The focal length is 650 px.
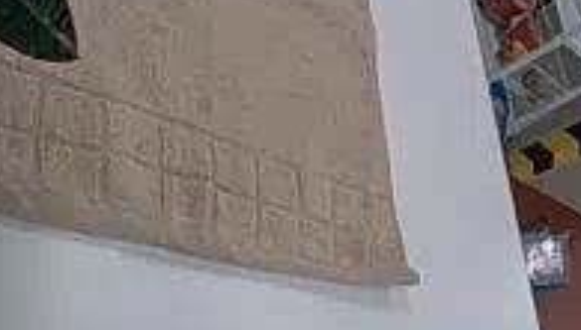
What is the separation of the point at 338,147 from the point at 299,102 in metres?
0.04

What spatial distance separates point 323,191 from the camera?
15.85 inches

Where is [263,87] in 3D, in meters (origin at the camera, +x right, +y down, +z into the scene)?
(-0.016, -0.047, 0.409)

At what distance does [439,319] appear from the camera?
427mm

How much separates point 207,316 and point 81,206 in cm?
7.7

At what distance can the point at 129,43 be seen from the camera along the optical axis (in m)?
0.35

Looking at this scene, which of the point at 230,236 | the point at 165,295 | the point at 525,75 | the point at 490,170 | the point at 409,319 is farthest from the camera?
the point at 525,75

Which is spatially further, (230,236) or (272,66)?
(272,66)

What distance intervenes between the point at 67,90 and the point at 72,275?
0.291ft

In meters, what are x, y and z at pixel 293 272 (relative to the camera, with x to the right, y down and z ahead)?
(0.002, 0.060, 0.358)

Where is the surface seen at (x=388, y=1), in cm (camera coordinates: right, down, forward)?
(8.6, -14.0, 56.7)

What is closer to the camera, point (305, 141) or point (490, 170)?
point (305, 141)

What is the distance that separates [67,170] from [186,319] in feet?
0.28

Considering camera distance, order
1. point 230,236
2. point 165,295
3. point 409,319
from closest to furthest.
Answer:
point 165,295
point 230,236
point 409,319

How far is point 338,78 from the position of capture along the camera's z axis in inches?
18.30

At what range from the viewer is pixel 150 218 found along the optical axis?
0.31 m

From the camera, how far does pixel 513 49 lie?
1769mm

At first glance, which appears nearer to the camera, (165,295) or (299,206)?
(165,295)

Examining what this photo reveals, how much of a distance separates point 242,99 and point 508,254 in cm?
26.8

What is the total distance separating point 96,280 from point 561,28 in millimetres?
2063

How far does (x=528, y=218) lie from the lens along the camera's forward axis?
243.2 centimetres

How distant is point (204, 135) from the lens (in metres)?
0.36

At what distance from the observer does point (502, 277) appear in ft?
1.64
